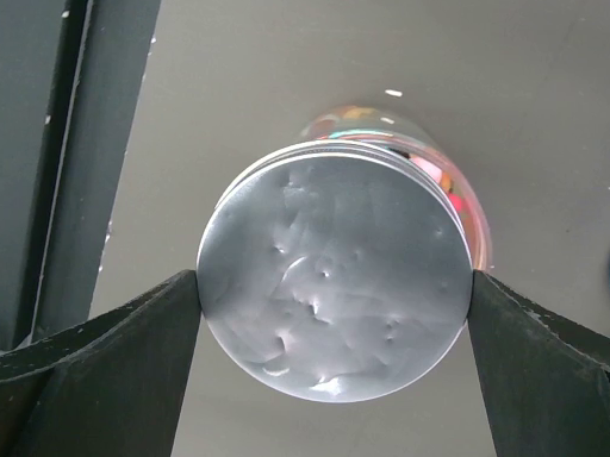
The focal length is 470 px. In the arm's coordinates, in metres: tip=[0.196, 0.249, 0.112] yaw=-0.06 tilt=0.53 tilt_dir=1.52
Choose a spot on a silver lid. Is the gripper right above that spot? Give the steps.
Silver lid: at (335, 260)
Going straight down, the gripper lands at: (334, 282)
Offset right in the picture ≈ 0.000 m
Offset up in the picture ≈ 0.011 m
Picture right, in the arm's axes = (cos(yaw), sin(yaw)) = (cos(-0.06), sin(-0.06)) = (0.998, -0.060)
Picture up, in the arm's axes = (-sin(yaw), cos(yaw)) = (0.060, 0.998)
Move = offset right · picture right + offset up · picture up = 0.000 · (0.998, -0.060) + 0.011 · (0.060, 0.998) = (0.001, 0.011) m
New position = tip + move = (0.196, 0.249) + (0.001, 0.011) = (0.197, 0.260) m
Length of the move = √(0.001² + 0.011²) = 0.011 m
Lined up (within 0.02 m)? 0.011 < 0.02, so yes
